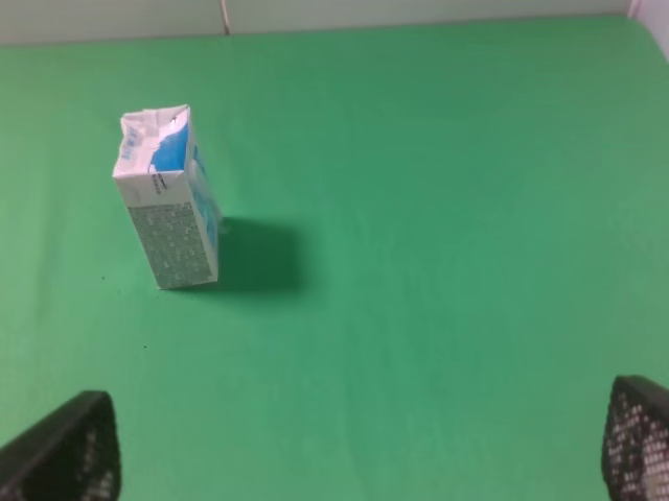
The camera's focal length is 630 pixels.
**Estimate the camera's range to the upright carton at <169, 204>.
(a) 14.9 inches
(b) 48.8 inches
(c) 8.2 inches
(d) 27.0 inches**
a

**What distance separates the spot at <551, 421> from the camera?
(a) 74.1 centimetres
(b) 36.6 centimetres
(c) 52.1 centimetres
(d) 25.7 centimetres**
b

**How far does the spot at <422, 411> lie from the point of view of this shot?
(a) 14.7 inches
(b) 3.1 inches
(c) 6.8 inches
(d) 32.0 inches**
a

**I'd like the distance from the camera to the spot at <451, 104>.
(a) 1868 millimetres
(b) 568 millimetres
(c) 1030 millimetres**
b

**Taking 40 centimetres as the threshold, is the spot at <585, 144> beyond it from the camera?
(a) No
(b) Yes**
b

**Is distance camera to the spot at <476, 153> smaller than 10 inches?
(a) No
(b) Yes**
a

